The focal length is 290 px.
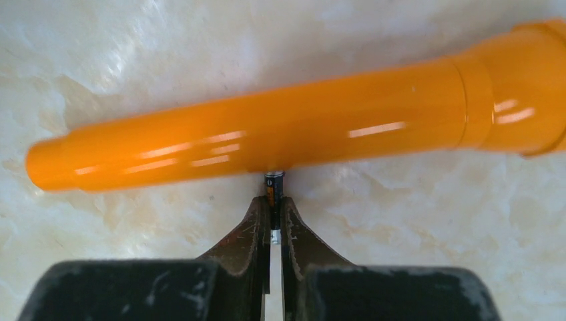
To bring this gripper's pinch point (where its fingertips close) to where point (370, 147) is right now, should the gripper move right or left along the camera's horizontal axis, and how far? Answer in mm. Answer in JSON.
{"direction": "right", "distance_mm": 37}

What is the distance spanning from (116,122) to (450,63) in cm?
13.1

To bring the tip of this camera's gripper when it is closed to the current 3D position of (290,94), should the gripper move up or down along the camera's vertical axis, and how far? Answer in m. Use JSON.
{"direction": "up", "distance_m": 0.046}

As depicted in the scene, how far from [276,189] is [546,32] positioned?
0.11 m

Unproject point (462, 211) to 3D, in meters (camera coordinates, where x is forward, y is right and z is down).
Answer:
(0.154, 0.096, 0.026)

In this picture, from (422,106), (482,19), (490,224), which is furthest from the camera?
(490,224)

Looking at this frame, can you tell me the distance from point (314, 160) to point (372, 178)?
0.05 metres

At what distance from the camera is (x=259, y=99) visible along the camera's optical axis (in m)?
0.11

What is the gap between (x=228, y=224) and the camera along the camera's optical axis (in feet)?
0.51

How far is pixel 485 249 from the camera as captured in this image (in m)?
0.16

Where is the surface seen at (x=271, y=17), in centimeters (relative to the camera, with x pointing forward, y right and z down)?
(12.2, -0.5, -6.1)

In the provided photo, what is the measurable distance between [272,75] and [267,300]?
5.14 inches

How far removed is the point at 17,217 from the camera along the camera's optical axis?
15.5 cm

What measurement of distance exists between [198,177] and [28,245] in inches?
4.89

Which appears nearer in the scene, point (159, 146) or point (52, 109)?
point (159, 146)

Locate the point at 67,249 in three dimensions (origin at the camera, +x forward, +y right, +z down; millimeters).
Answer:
(162, -122, 49)

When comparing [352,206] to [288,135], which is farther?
[352,206]

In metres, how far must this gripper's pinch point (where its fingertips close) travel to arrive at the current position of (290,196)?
0.008

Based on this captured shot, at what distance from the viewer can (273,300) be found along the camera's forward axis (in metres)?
0.17

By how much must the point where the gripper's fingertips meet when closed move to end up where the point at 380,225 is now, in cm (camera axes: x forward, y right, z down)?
(0.7, 5.7, 1.4)

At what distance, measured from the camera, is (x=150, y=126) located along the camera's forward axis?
0.11 m

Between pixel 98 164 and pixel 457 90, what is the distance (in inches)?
5.34

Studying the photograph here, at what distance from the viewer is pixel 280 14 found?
122 millimetres

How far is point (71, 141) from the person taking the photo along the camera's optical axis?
0.12 m

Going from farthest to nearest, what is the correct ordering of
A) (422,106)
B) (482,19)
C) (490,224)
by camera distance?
(490,224) > (482,19) > (422,106)

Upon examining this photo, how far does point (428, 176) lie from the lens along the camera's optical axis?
147mm

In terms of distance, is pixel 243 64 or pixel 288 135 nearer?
pixel 288 135
